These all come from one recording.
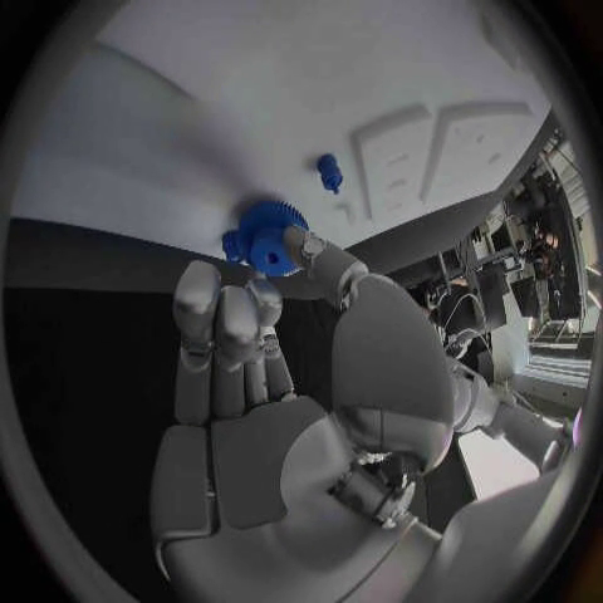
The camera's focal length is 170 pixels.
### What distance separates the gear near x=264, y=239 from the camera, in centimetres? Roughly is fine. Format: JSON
{"answer_cm": 11}

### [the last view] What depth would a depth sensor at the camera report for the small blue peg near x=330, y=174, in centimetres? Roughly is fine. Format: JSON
{"answer_cm": 9}

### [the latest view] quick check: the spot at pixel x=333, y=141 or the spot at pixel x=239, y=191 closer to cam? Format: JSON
{"answer": "spot at pixel x=333, y=141"}

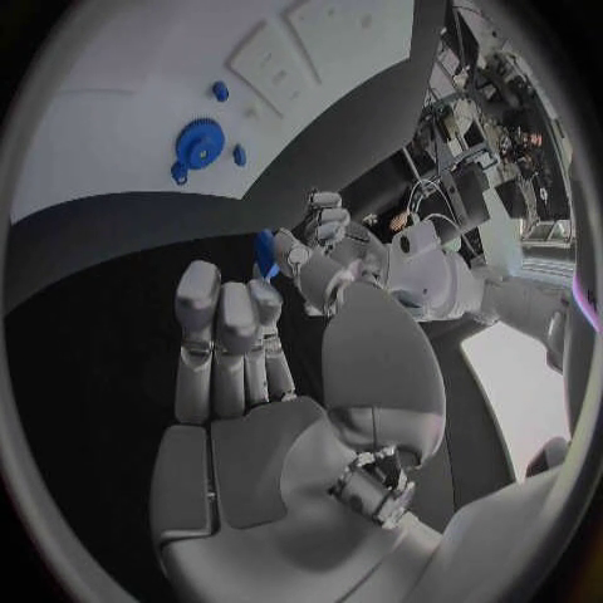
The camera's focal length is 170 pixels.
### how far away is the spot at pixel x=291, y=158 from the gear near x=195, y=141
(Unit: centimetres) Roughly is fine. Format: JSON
{"answer_cm": 21}

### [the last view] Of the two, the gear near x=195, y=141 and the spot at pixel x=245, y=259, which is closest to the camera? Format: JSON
{"answer": "gear near x=195, y=141"}

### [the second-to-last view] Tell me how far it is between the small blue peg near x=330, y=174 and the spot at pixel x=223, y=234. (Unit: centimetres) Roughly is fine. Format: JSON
{"answer_cm": 10}

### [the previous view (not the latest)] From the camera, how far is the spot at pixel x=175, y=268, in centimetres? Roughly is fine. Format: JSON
{"answer_cm": 17}

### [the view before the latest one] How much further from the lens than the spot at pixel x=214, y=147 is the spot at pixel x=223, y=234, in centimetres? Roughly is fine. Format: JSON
{"answer_cm": 7}

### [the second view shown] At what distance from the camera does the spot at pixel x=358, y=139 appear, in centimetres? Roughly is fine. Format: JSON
{"answer_cm": 32}

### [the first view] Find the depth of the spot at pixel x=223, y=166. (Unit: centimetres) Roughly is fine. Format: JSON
{"answer_cm": 8}

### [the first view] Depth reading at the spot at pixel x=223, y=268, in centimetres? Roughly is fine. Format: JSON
{"answer_cm": 22}

